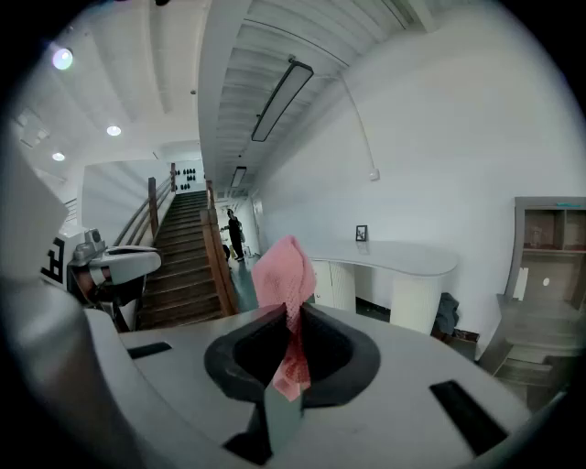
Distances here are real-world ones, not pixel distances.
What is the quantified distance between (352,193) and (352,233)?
40.4 centimetres

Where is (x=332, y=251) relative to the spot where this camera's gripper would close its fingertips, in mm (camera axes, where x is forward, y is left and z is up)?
(985, -314, -83)

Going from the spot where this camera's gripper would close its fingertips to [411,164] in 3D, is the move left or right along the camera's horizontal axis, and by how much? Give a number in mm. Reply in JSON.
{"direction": "right", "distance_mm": 862}

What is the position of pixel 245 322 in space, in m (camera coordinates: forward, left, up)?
(0.070, 0.029, -0.052)

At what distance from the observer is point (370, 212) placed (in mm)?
1159

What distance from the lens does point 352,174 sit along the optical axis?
124.1 centimetres

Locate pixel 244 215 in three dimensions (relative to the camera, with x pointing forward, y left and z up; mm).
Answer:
(5375, 2071, 772)

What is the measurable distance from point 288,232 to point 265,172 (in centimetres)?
164.5

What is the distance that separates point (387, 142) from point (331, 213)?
3.034 feet

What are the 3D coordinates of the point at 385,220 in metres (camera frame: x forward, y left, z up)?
(1.045, -0.773, 0.123)

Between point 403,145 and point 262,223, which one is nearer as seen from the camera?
point 403,145

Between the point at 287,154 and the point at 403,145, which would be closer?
the point at 403,145

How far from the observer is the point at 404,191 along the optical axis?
86.6 cm

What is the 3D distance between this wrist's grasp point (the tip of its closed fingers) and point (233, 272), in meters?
3.72

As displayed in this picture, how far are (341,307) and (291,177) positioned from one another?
1959 mm

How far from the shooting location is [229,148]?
2216 mm

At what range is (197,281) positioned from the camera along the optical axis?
1.60 m

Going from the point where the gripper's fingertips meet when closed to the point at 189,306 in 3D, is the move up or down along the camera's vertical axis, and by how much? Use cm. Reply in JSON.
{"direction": "down", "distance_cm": 84.5}

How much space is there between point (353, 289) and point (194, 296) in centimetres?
191.6

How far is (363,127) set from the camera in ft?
3.29

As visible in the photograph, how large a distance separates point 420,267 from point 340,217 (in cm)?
104.8

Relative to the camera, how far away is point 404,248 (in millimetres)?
801

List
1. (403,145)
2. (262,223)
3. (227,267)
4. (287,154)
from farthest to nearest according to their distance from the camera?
(262,223) → (287,154) → (227,267) → (403,145)

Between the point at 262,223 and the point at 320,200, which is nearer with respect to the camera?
the point at 320,200

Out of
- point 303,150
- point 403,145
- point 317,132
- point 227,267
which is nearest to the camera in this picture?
point 403,145

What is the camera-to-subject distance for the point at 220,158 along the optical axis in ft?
8.10

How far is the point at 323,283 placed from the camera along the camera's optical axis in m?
1.10
